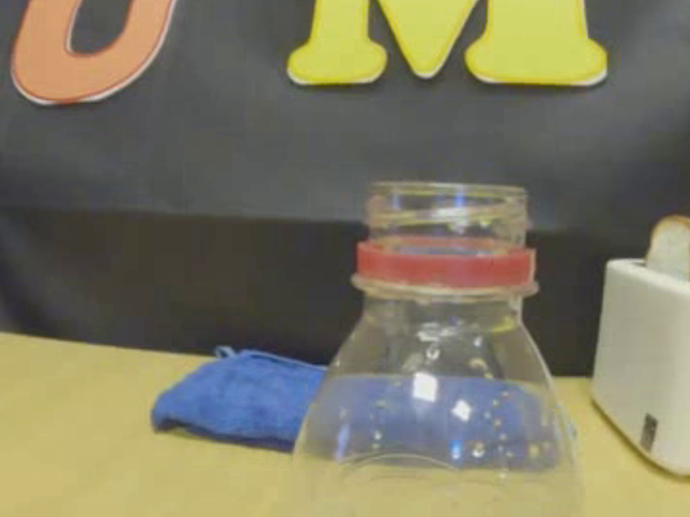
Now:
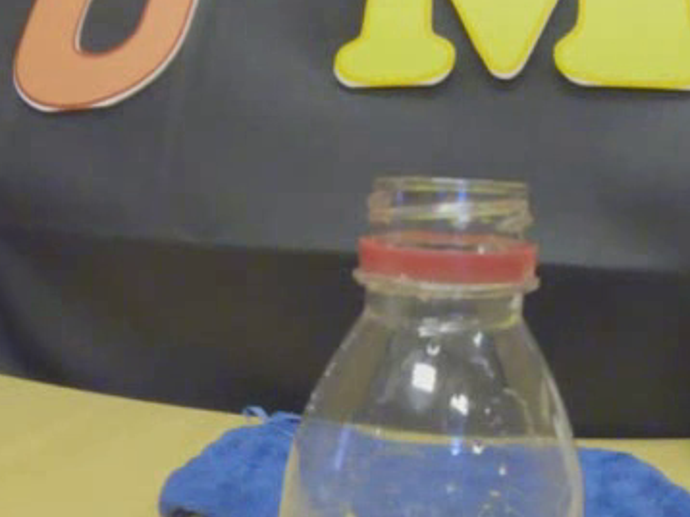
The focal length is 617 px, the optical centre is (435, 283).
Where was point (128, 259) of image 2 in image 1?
[116, 230]
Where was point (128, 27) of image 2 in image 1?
[112, 32]
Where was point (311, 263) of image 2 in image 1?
[273, 229]
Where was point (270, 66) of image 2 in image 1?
[234, 66]
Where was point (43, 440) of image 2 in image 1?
[51, 378]
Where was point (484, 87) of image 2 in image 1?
[409, 85]
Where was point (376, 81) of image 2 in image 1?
[322, 80]
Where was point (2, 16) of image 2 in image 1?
out of view
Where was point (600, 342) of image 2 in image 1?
hidden
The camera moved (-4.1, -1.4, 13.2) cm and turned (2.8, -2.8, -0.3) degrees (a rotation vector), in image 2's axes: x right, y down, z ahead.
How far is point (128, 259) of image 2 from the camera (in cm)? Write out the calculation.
In image 1: (116, 230)
Lens distortion: too large to triangulate
Estimated depth ~ 62.5 cm
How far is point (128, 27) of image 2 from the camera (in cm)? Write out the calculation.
In image 1: (112, 32)
Lens distortion: too large to triangulate
Estimated depth ~ 63.8 cm
